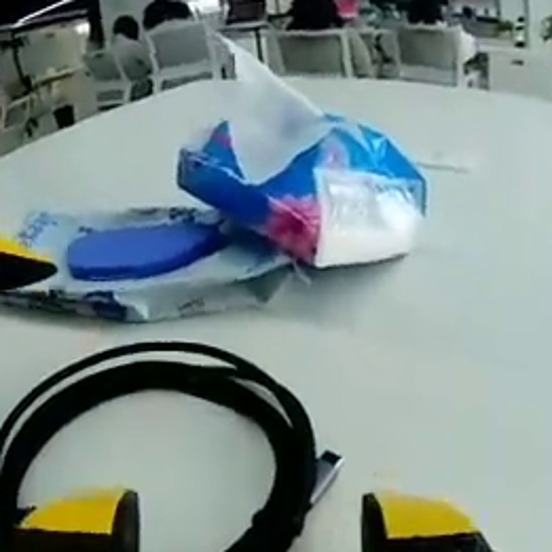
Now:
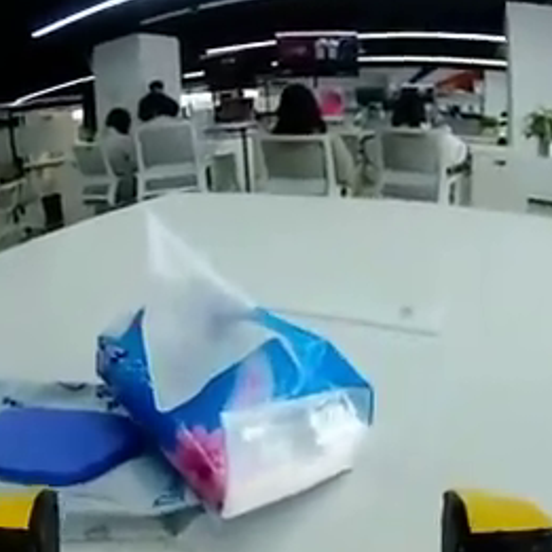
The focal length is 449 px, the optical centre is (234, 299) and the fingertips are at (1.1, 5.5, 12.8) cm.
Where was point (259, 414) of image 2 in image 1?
[341, 177]
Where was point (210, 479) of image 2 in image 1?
[303, 231]
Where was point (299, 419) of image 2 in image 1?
[370, 193]
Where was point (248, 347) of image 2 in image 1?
[324, 134]
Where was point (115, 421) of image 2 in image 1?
[194, 228]
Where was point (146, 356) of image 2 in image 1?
[233, 150]
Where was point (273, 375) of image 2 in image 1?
[349, 152]
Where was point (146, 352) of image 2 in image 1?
[233, 147]
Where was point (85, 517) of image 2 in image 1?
[178, 290]
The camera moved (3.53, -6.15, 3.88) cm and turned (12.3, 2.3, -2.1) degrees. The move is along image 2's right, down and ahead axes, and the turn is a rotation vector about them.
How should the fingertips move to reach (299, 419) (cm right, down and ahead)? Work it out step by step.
Match in image 1: (370, 193)
Lens distortion: too large to triangulate
Depth ≈ 20.1 cm
Right of the camera ≈ 3.0 cm
Down from the camera ≈ 5.6 cm
Offset = (right, down, depth) − fingertips = (3.0, 5.6, 20.1) − (1.1, 5.5, 12.8) = (1.9, 0.1, 7.3) cm
Is that point where the fingertips would close? no
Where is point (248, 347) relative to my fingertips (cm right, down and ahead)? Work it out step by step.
Match in image 1: (324, 134)
Lens distortion: too large to triangulate
Depth ≈ 20.9 cm
Right of the camera = (x − centre x) × depth / focal length = (248 − 234) × 20.9 / 449 = 0.7 cm
Down from the camera = (y − centre y) × depth / focal length = (347 − 299) × 20.9 / 449 = 2.2 cm
Offset = (right, down, depth) − fingertips = (0.7, 2.2, 20.9) − (1.1, 5.5, 12.8) = (-0.4, -3.3, 8.1) cm
Is that point where the fingertips would close? no
